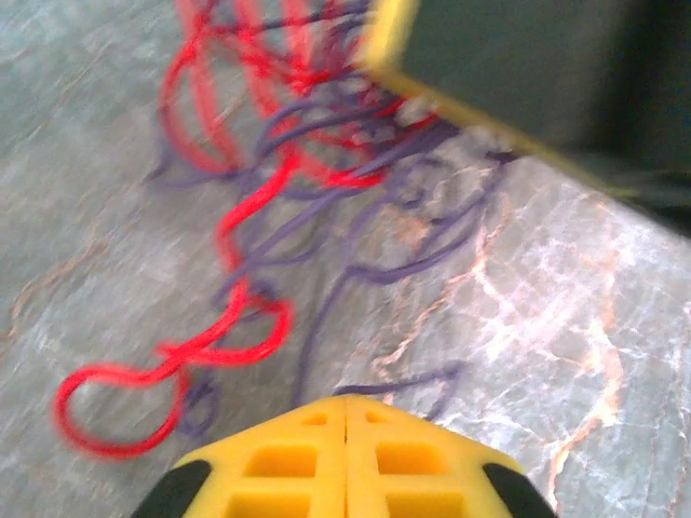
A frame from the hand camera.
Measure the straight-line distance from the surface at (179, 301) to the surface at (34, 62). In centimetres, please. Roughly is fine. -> Roughly 8 cm in a straight line.
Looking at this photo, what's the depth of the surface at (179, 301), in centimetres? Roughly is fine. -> Estimated at 12 cm.
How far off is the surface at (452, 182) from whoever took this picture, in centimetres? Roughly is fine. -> Depth: 15 cm.
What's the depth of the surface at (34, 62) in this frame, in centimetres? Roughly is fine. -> I'd estimate 12 cm.
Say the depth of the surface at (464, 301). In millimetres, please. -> The depth is 141 mm.
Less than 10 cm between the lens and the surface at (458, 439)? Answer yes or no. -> yes
